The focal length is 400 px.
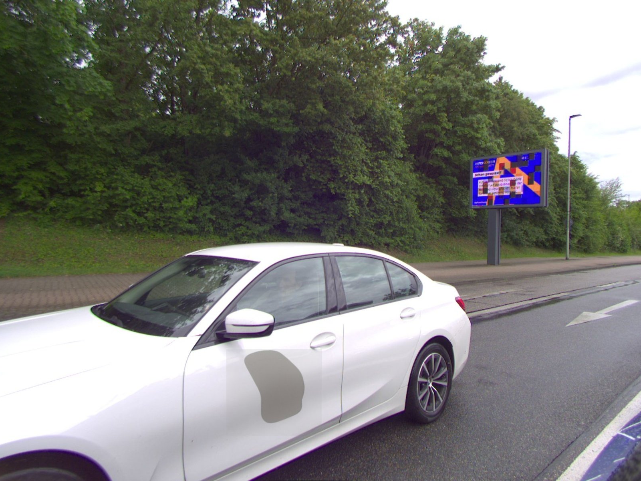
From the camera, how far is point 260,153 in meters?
16.9

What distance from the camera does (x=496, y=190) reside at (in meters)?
21.6

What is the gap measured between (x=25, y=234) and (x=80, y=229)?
5.61 feet

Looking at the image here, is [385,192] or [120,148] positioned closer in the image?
[120,148]

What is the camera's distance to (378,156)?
19.8 metres

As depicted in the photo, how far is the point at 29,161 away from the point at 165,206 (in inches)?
182

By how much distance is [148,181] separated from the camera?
1549 centimetres

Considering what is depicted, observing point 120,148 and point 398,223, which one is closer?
point 120,148

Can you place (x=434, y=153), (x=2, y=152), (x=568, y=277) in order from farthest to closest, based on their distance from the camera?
(x=434, y=153)
(x=568, y=277)
(x=2, y=152)

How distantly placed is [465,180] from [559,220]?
1421 cm

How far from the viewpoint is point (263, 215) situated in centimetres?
1789

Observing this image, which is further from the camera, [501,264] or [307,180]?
[501,264]

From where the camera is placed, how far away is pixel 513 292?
11563 millimetres

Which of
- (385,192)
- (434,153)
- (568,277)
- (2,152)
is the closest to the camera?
(2,152)

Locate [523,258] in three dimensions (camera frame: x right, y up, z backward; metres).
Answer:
(13.59, -1.13, -27.05)

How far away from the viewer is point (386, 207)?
887 inches

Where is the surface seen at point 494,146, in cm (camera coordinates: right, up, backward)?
(1122, 588, -2598)

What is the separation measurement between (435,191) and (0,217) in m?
22.1

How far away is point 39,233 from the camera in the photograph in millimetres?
13864

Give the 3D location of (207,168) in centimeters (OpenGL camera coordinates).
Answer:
(-481, 295, -1671)

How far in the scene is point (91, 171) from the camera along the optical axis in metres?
14.3

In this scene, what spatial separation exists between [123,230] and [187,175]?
371 centimetres

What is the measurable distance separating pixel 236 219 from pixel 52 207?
7125 mm
